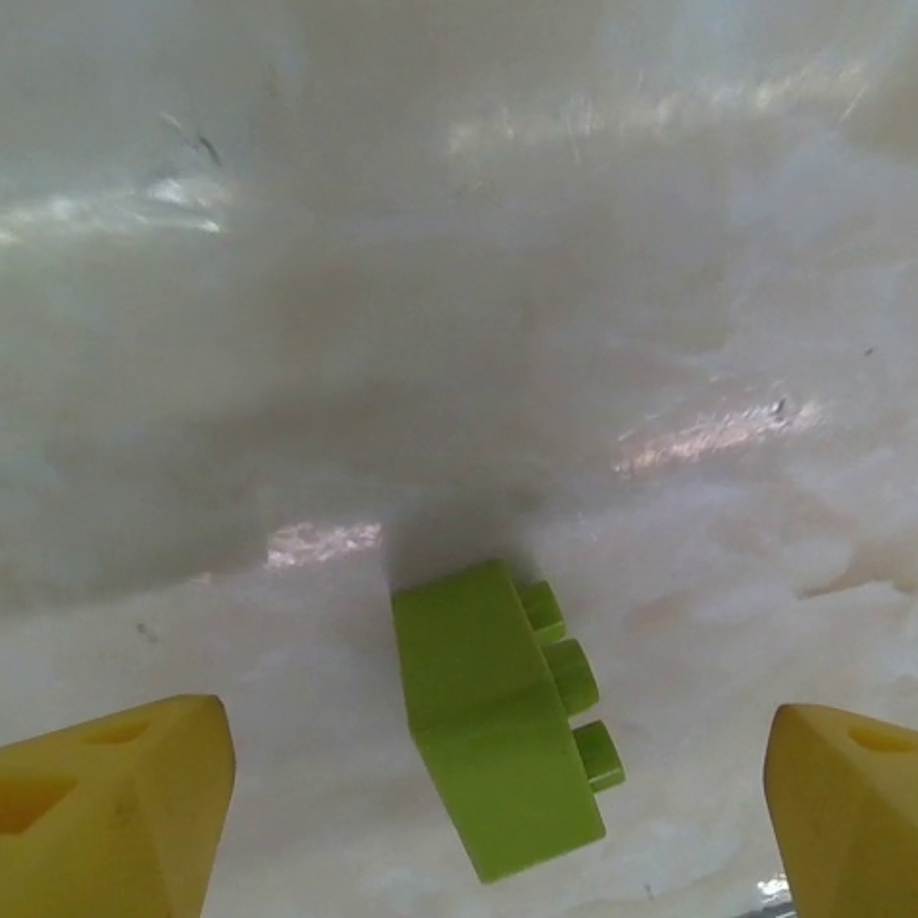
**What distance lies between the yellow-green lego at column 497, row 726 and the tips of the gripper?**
0.2 cm

